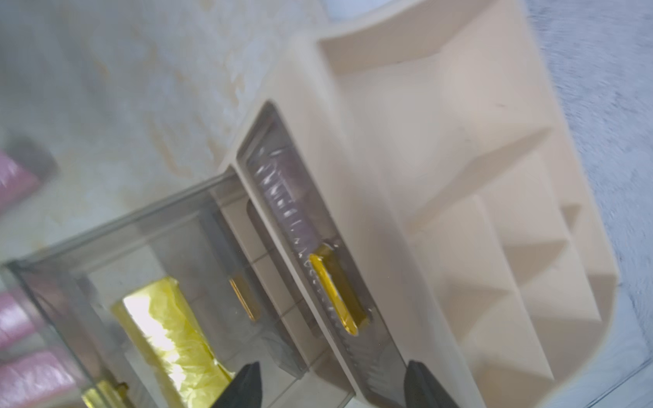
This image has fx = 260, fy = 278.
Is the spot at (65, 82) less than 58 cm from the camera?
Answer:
Yep.
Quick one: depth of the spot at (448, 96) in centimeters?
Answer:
18
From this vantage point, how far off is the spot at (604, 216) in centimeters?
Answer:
33
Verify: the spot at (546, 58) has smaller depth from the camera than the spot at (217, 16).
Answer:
Yep.
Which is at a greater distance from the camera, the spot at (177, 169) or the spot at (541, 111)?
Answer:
spot at (177, 169)
